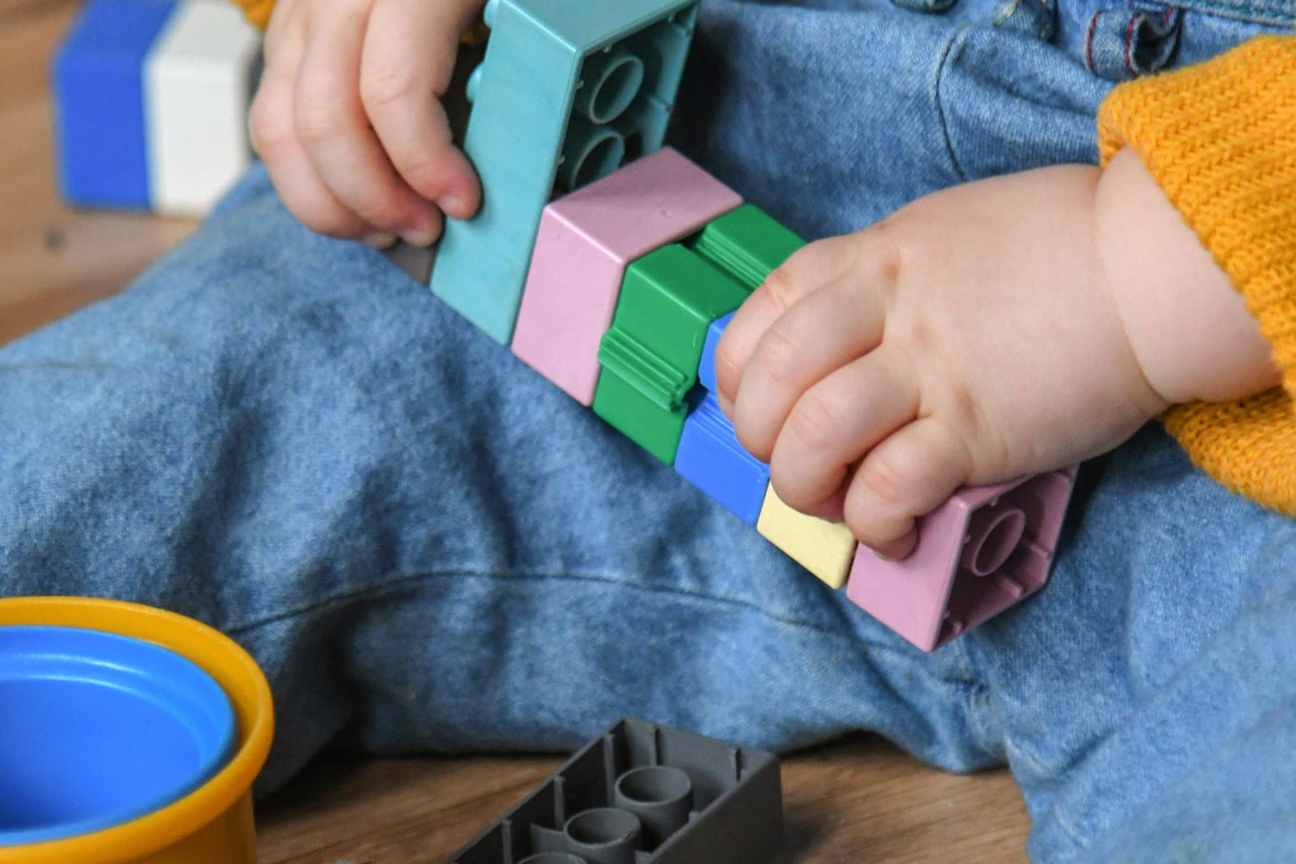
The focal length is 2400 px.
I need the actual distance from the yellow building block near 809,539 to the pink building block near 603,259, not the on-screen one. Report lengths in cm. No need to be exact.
Roughly 6 centimetres.
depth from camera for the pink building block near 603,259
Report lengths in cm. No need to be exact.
Somewhere near 42 centimetres.
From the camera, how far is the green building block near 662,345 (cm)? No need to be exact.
Roughly 42 centimetres.
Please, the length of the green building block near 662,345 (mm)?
Somewhere around 35 millimetres.
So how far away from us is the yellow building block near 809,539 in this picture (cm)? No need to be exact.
That's 42 centimetres.
